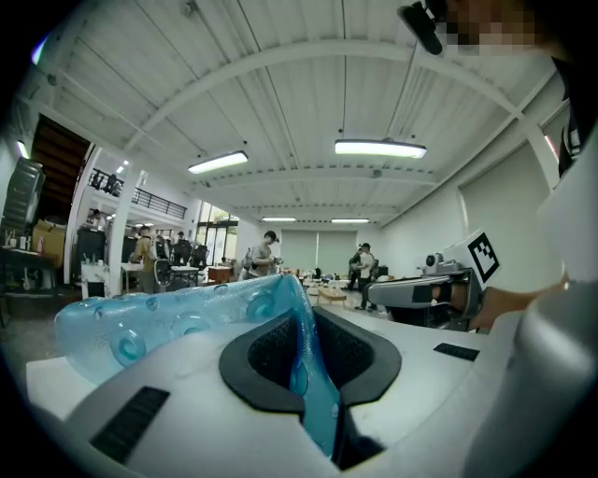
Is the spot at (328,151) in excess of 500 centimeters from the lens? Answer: no
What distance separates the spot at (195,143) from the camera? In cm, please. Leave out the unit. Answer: 169
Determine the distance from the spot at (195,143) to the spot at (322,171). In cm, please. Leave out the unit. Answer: 224
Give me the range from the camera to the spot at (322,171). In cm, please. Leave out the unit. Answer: 242
